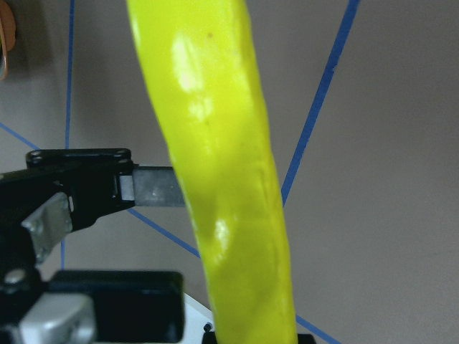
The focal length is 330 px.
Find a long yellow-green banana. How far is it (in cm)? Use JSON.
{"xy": [195, 46], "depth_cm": 9.5}
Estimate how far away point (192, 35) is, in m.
0.09
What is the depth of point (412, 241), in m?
0.32
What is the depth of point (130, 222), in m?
0.54
